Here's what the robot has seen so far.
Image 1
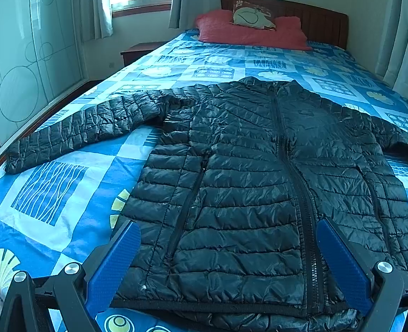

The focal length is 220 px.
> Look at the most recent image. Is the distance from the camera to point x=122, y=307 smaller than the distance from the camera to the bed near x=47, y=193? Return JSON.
{"estimate": true}
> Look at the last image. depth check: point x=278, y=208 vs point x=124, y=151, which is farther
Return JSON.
{"estimate": "point x=124, y=151"}
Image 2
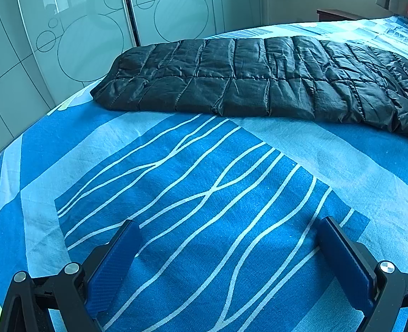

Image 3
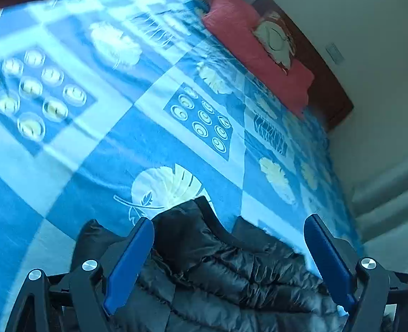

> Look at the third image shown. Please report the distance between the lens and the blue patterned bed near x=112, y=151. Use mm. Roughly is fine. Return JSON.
{"estimate_mm": 250}
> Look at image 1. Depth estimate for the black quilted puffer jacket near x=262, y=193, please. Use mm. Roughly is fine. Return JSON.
{"estimate_mm": 301}
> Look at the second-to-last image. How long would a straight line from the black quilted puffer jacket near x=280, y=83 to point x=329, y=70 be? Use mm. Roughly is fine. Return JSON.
{"estimate_mm": 55}
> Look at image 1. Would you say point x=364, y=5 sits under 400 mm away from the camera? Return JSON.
{"estimate": false}
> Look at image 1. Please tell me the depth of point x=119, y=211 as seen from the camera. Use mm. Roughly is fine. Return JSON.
{"estimate_mm": 315}
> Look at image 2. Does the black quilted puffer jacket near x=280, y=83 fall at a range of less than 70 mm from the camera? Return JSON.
{"estimate": false}
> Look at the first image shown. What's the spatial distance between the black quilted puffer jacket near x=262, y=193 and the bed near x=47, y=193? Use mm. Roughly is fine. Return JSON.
{"estimate_mm": 382}
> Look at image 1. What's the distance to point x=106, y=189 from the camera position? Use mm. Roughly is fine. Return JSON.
{"estimate_mm": 345}
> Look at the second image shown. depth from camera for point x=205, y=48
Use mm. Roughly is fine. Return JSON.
{"estimate_mm": 223}
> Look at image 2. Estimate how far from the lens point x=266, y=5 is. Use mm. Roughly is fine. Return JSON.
{"estimate_mm": 1723}
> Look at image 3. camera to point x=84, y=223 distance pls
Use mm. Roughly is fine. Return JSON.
{"estimate_mm": 179}
